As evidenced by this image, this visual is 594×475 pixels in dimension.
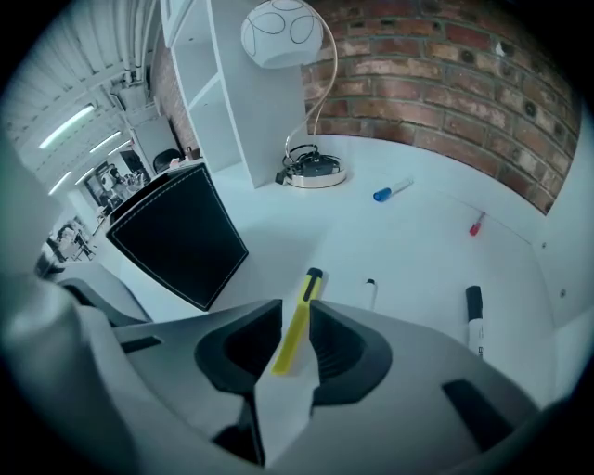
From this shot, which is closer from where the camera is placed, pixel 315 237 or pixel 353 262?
pixel 353 262

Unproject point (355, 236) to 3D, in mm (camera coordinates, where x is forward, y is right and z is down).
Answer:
(176, 78, 5)

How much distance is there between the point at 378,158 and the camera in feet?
0.953

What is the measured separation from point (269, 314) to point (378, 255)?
0.441 feet

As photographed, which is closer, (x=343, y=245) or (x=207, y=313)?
(x=207, y=313)

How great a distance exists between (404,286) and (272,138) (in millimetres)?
361

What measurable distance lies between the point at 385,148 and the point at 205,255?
395 mm

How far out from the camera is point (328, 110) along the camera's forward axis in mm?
347

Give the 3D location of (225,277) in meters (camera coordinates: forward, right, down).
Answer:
(0.142, -0.077, 0.050)

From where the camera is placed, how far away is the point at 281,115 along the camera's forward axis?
275mm

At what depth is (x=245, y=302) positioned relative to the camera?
0.128m

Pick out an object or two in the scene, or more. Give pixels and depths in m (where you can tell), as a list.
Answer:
- yellow marker (312, 283): 0.133 m
- blue pen (393, 191): 0.230 m
- black marker (474, 314)
- black open-topped box (176, 241): 0.088 m
- red pen (476, 223)
- small white pen (371, 292): 0.121 m

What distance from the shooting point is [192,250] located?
101 mm

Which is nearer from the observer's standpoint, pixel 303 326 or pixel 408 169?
pixel 303 326

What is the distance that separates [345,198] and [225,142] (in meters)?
0.472

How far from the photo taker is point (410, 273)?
12.7cm

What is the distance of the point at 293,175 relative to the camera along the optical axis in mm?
278

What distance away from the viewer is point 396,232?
0.560 ft
